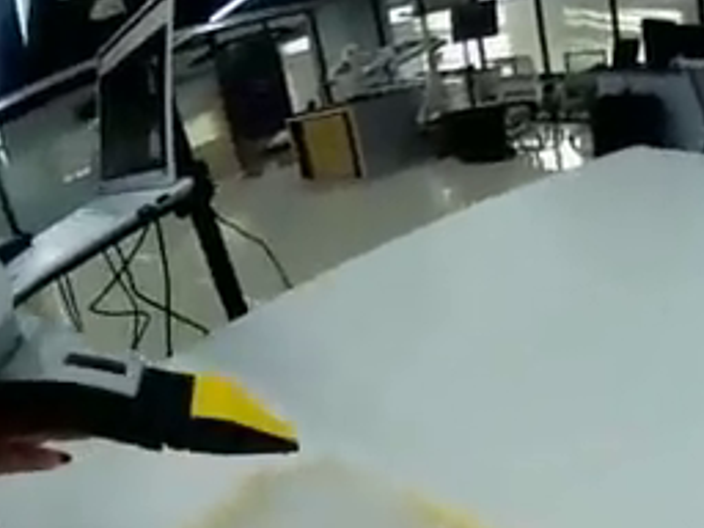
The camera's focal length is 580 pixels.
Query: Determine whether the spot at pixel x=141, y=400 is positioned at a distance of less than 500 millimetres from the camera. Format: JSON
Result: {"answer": true}
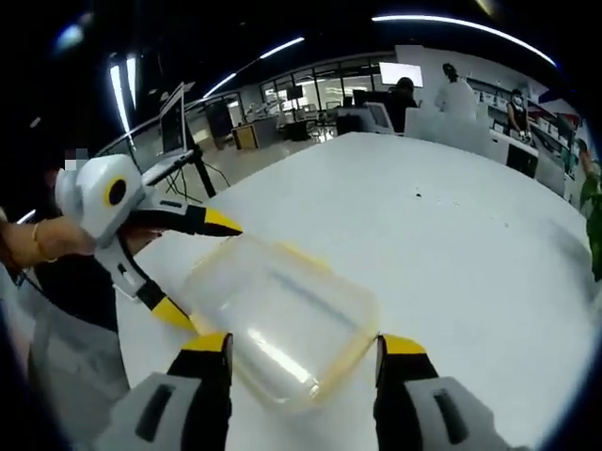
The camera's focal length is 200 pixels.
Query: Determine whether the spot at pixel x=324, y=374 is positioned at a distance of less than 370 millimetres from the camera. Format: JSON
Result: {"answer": true}
